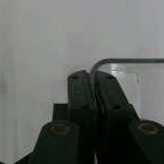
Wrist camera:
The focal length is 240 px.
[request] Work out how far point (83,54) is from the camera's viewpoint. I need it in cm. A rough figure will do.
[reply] That's 21 cm.
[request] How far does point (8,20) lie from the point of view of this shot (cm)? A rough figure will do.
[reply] Close to 17 cm.
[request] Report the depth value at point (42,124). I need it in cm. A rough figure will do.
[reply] That's 19 cm.
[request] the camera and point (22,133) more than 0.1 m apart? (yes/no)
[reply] Yes
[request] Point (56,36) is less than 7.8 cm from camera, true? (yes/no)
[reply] No
